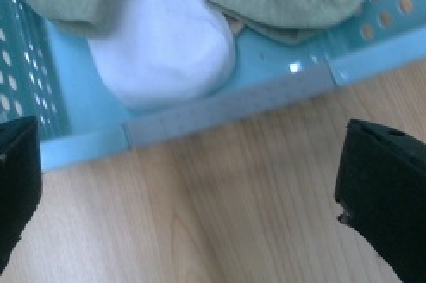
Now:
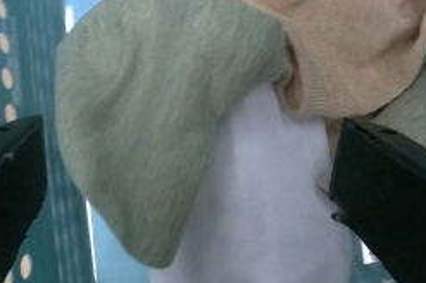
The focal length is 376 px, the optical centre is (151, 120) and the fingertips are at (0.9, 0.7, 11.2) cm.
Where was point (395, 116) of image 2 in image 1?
out of view
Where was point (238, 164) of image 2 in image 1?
out of view
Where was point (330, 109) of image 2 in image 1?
out of view
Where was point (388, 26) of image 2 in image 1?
out of view
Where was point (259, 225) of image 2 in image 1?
[166, 23]
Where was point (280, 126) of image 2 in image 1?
out of view
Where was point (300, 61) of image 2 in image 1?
out of view
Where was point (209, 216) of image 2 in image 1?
[131, 20]
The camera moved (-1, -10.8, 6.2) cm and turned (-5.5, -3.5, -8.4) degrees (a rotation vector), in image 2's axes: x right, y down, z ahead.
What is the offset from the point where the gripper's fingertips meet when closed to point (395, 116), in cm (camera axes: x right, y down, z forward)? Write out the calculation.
Match in image 1: out of view, so can't triangulate
Depth by eye ≈ 13.4 cm
Right of the camera = (x - centre x) × depth / focal length = (395 - 151) × 13.4 / 376 = 8.7 cm
Down from the camera = (y - centre y) × depth / focal length = (116 - 120) × 13.4 / 376 = -0.1 cm
Offset = (right, down, depth) - fingertips = (8.7, -0.1, 13.4) - (0.9, 0.7, 11.2) = (7.8, -0.8, 2.2) cm
Between the fingers? no
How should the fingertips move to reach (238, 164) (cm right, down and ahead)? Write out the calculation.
Match in image 1: out of view, so can't triangulate
Depth by eye ≈ 13.9 cm
Right of the camera = (x - centre x) × depth / focal length = (238 - 151) × 13.9 / 376 = 3.2 cm
Down from the camera = (y - centre y) × depth / focal length = (164 - 120) × 13.9 / 376 = 1.6 cm
Offset = (right, down, depth) - fingertips = (3.2, 1.6, 13.9) - (0.9, 0.7, 11.2) = (2.3, 0.9, 2.7) cm
Between the fingers? no
